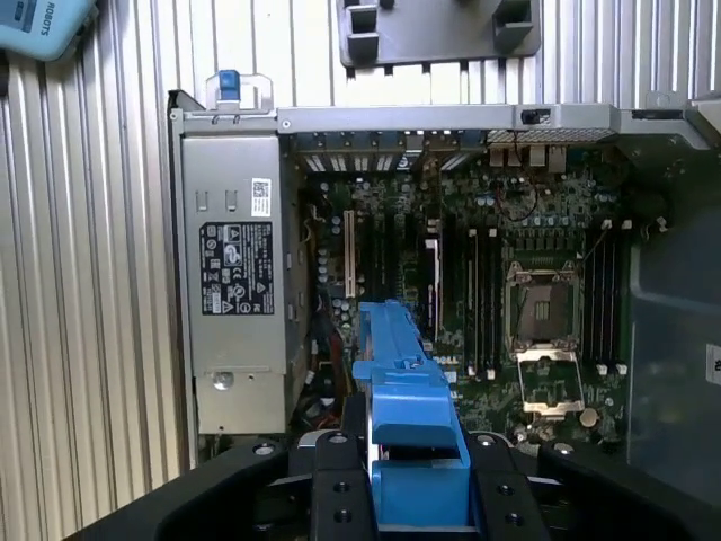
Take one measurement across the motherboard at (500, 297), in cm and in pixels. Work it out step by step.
Real span ≈ 31.8 cm
Opposite edges: (317, 292), (624, 302)
Apparent span = sqrt((624 - 317)^2 + (302 - 292)^2) = 307 px
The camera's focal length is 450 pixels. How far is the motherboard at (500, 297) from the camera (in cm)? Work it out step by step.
Depth = focal length * real span / apparent span = 450 * 31.8 / 307 = 46.6 cm
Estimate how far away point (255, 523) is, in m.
0.106
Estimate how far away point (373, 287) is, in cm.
45.8
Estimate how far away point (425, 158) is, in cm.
38.0
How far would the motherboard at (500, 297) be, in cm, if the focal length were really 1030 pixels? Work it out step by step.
Depth = focal length * real span / apparent span = 1030 * 31.8 / 307 = 106.7 cm
